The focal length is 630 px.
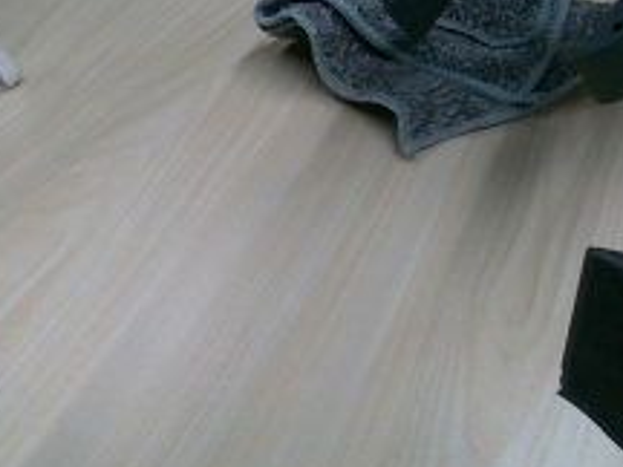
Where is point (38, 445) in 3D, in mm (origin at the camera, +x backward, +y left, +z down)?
(-175, 80, 63)

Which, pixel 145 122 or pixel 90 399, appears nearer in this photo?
pixel 90 399

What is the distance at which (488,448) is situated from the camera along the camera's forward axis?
18.5cm

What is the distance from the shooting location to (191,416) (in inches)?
7.30

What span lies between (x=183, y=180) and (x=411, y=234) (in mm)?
94

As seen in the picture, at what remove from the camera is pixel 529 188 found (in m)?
0.263

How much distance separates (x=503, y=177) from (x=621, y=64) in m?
0.075

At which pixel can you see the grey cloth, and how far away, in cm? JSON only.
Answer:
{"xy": [474, 56], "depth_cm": 30.6}

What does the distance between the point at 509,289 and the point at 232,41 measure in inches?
7.85

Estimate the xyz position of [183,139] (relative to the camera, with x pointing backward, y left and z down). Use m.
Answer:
(-0.278, 0.058, -0.042)

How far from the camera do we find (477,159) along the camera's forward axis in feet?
0.900

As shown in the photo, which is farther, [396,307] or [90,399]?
[396,307]

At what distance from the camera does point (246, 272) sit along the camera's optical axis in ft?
0.738

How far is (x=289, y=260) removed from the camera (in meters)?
0.231

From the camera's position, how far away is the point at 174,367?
19.6 cm

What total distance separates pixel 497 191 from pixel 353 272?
2.89 inches

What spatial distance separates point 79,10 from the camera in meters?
0.360

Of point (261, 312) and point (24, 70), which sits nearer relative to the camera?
point (261, 312)
